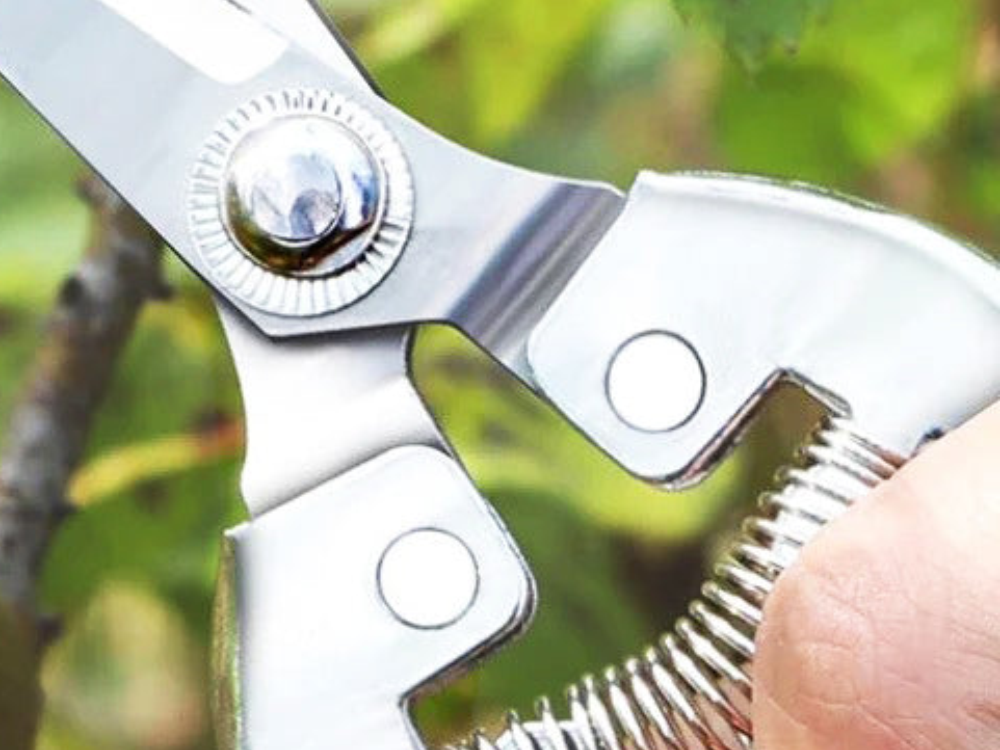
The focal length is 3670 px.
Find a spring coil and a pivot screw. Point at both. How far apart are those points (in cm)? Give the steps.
Spring coil: pixel (658, 692), depth ≈ 27.6 cm
Pivot screw: pixel (302, 196), depth ≈ 28.6 cm
Difference across the image ≈ 4.6 cm
Depth difference = 28.6 − 27.6 = 1.0 cm
Distance = √(difference across the image² + depth difference²) = √(4.6² + 1.0²) = 4.7 cm
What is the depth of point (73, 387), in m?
0.339
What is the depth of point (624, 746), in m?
0.275
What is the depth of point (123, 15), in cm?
28.4
